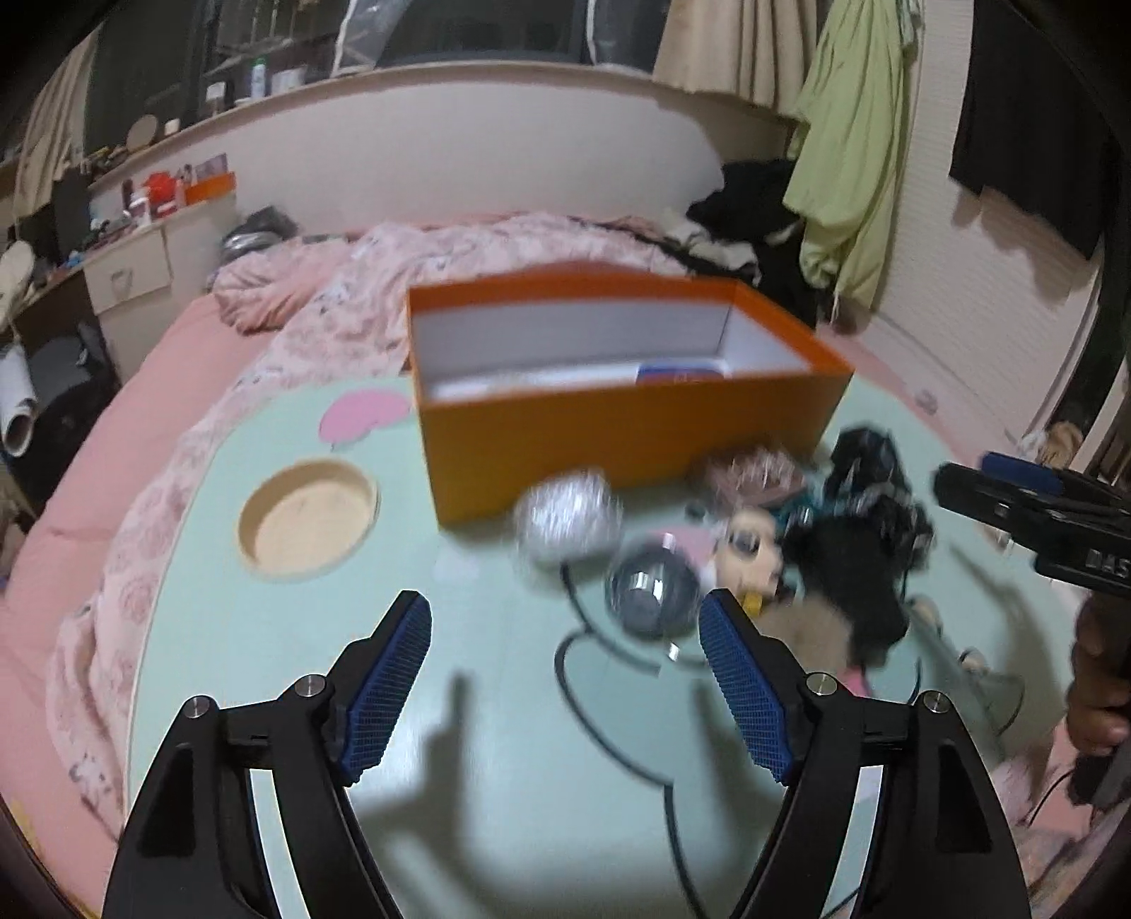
[request] If a person looks straight into the lens, is the glittery silver ball on their right side relative to the doll-faced toy?
[1] no
[2] yes
[reply] 2
[request] If I want to set a napkin beside the glittery silver ball on the side facing the pinkish tuft, which side of the glittery silver ball is that in the image, right or left?
[1] right
[2] left
[reply] 1
[request] If a gripper is opened to exactly fit the orange box located at (623,439) and then used on the glittery silver ball, would the opening be too wide or too narrow?
[1] too narrow
[2] too wide
[reply] 2
[request] If you could just squeeze the glittery silver ball through an opening, would the orange box located at (623,439) make it through that same opening?
[1] no
[2] yes
[reply] 1
[request] When the pinkish tuft is dragged toward the photo's centre, which side of it trails, right or left?
[1] right
[2] left
[reply] 1
